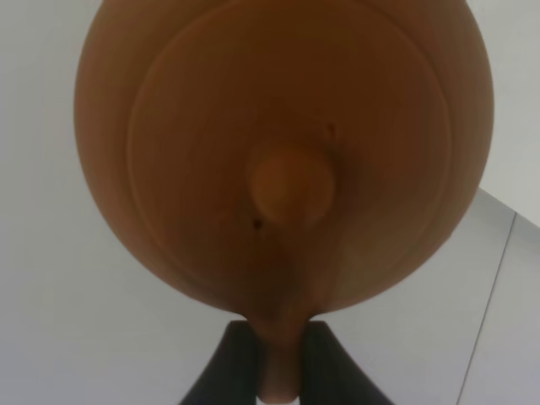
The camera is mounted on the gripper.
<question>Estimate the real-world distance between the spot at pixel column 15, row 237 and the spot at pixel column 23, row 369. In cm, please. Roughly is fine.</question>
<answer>8cm.</answer>
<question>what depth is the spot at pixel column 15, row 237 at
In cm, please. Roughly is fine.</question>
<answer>28cm.</answer>
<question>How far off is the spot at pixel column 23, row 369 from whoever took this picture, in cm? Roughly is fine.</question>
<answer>30cm.</answer>
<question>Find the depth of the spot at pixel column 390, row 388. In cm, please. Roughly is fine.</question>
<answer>34cm.</answer>
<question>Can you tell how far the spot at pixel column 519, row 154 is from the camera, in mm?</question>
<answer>270mm.</answer>
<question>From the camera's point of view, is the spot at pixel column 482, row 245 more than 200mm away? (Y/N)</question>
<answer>Y.</answer>
